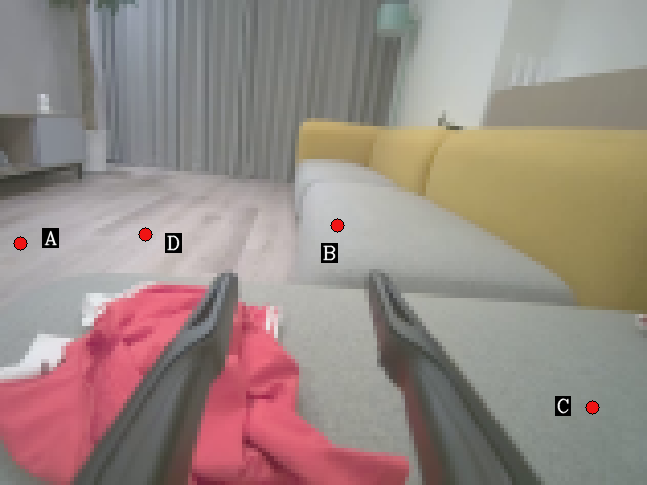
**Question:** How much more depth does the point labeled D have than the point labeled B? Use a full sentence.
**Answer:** The point labeled D sits deeper in the scene than the point labeled B, by 71.3 centimetres.

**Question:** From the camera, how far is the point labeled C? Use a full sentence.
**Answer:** Relative to the camera, the point labeled C sits at a depth of 28.0 centimetres.

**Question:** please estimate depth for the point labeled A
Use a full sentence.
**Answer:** The point labeled A sits 127.2 centimetres from the camera.

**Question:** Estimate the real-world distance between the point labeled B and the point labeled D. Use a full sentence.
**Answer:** The real-world distance between the point labeled B and the point labeled D is approximately 115.9 centimetres.

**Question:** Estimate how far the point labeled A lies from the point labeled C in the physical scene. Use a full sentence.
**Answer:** The real-world distance between the point labeled C and the point labeled A is approximately 181.0 centimetres.

